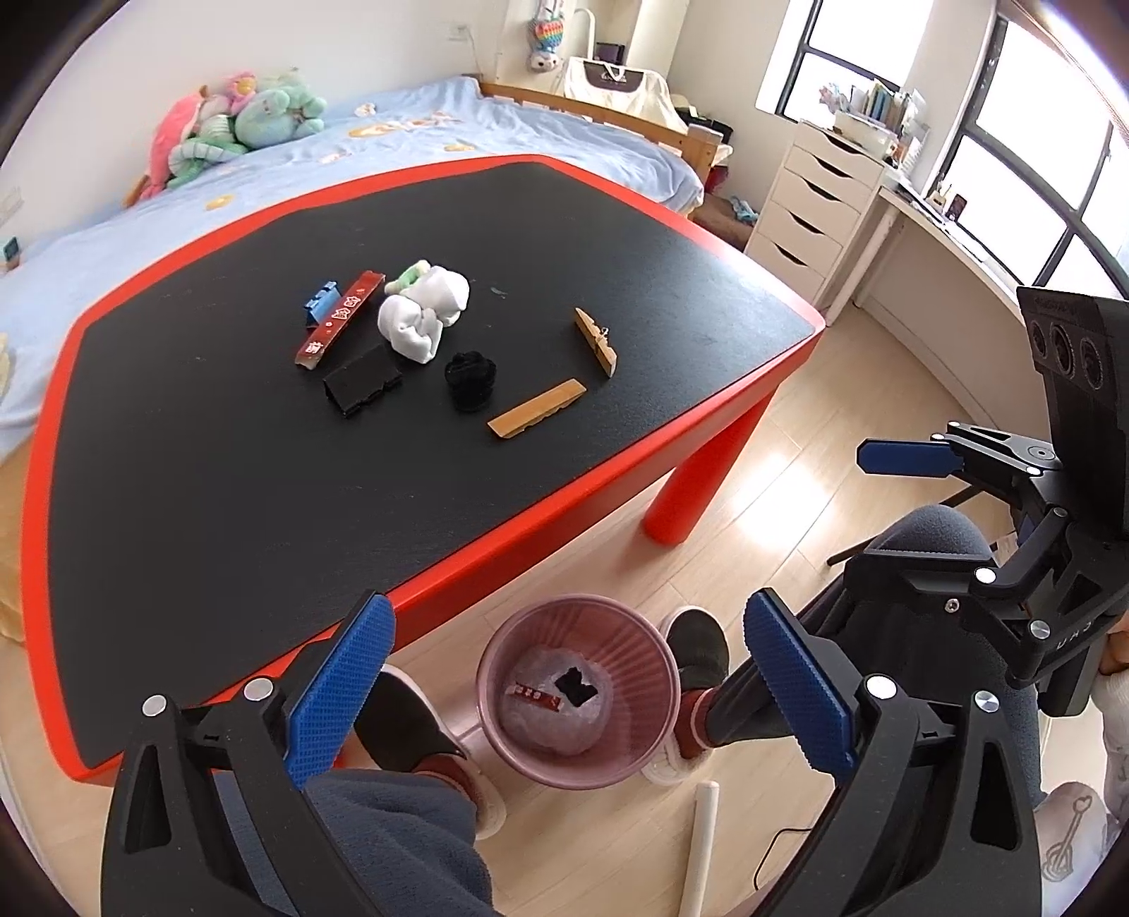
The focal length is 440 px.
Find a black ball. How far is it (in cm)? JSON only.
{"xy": [470, 378], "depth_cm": 22.0}
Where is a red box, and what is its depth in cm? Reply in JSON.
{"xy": [535, 695], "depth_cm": 54.5}
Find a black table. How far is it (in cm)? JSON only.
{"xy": [212, 494], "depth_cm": 17.1}
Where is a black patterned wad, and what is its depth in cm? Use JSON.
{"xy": [576, 686], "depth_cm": 56.5}
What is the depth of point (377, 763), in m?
0.44
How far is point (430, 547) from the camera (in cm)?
18.1
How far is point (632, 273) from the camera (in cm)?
34.2
